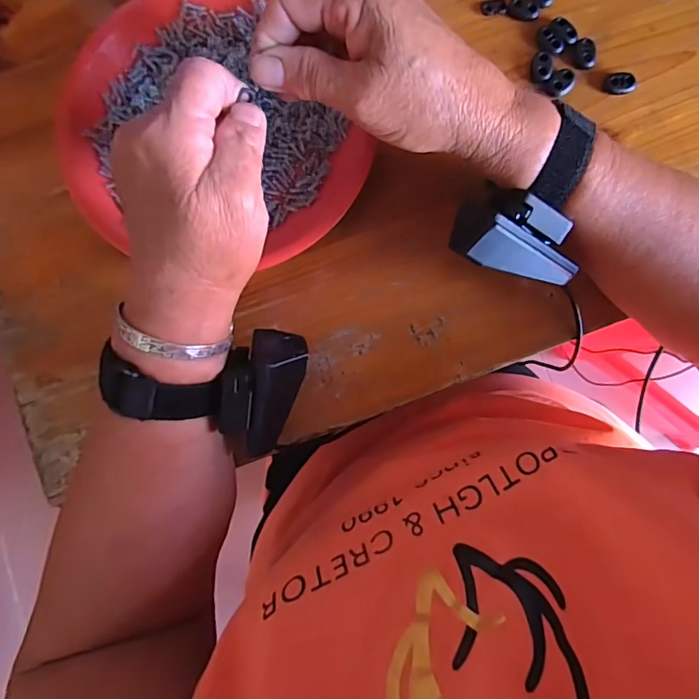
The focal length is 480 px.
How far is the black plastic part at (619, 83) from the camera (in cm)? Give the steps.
Edges: (602, 83), (637, 83)
True span ≈ 2.4 cm
Span in pixels = 637 - 602 = 35 px
Distance = focal length × true span / span in pixels = 480 × 2.4 / 35 = 32.9 cm
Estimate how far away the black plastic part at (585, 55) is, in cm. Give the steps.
Edges: (584, 37), (584, 70)
True span ≈ 2.3 cm
Span in pixels = 70 - 37 = 33 px
Distance = focal length × true span / span in pixels = 480 × 2.3 / 33 = 33.5 cm
